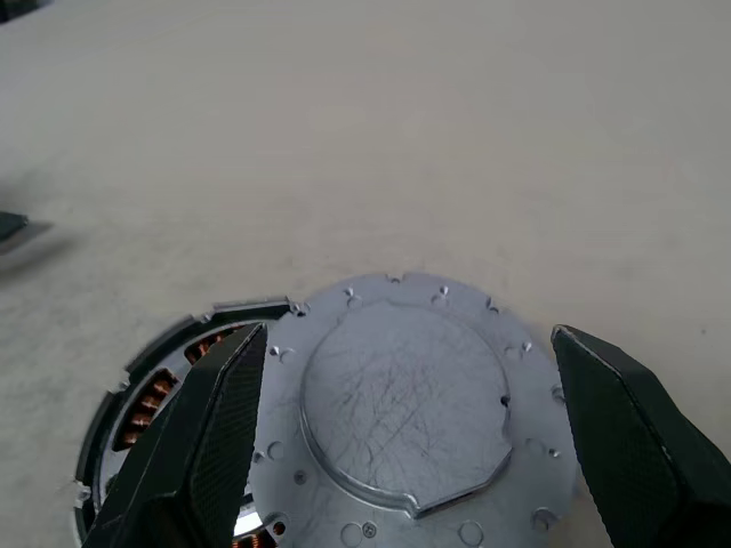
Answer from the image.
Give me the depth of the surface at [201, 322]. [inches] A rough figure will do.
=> around 6 inches
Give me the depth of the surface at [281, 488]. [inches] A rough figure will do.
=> around 4 inches
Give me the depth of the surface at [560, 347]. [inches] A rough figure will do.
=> around 4 inches
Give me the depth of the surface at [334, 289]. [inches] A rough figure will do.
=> around 6 inches
